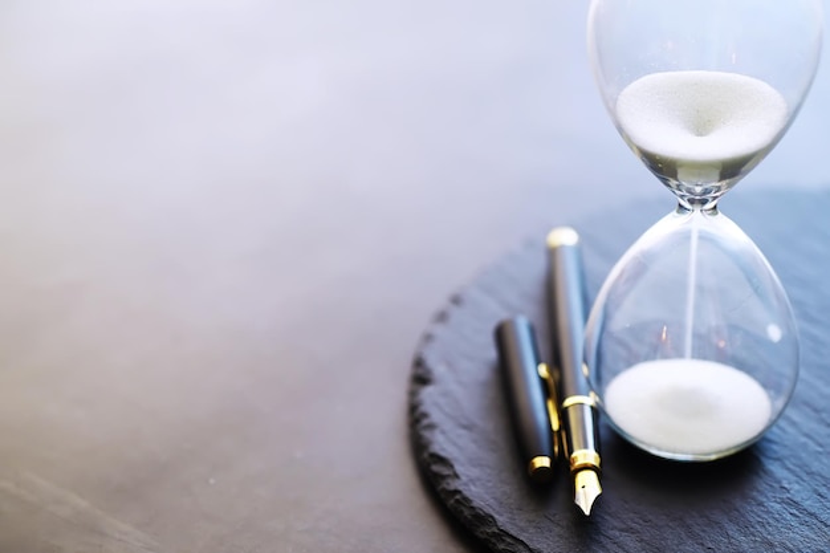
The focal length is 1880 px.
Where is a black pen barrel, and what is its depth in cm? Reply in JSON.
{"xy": [568, 310], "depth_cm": 61.6}
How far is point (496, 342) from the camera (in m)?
0.614
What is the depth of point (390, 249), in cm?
69.0
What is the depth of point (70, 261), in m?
0.696
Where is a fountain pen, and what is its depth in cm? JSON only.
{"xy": [573, 362], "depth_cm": 59.2}
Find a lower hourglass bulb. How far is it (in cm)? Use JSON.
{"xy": [692, 340], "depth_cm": 58.1}
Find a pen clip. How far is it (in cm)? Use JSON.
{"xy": [552, 403], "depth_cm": 58.6}
